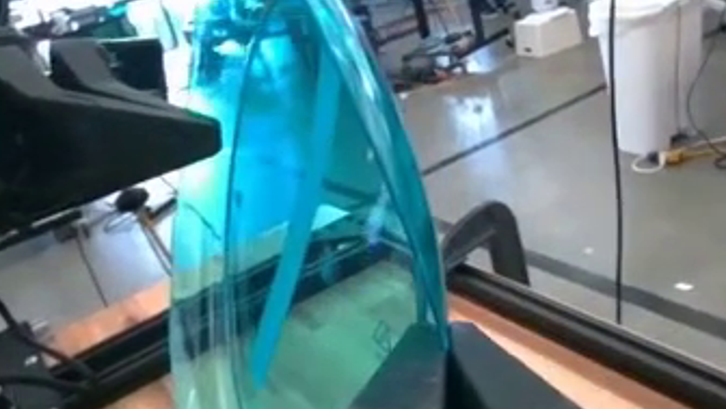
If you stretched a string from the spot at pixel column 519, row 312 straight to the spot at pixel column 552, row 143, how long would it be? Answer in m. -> I get 2.76 m.
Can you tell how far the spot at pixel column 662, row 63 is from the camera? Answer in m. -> Depth: 2.64 m.
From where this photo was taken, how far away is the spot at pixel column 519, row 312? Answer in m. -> Roughly 0.51 m from the viewpoint.
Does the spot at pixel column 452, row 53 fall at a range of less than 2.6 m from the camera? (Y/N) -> N
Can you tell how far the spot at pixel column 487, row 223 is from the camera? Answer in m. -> 0.60 m, roughly.
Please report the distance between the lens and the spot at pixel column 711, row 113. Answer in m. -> Estimated at 2.82 m.
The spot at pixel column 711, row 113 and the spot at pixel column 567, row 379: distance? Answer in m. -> Approximately 2.74 m.
